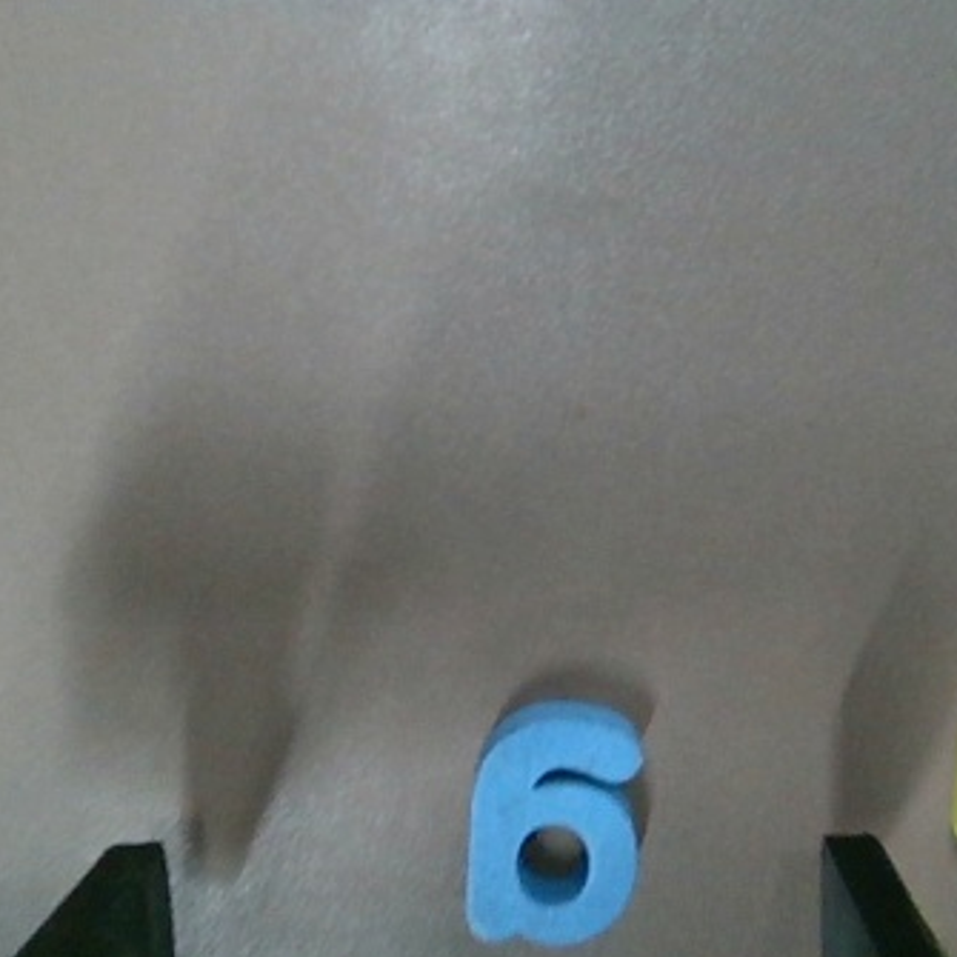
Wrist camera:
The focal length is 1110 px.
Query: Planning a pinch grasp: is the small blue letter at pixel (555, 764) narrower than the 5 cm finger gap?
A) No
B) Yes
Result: B
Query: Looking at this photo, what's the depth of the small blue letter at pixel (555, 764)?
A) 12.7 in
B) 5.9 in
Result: B
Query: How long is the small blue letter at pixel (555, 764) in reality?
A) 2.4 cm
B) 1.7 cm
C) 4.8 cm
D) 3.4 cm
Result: D
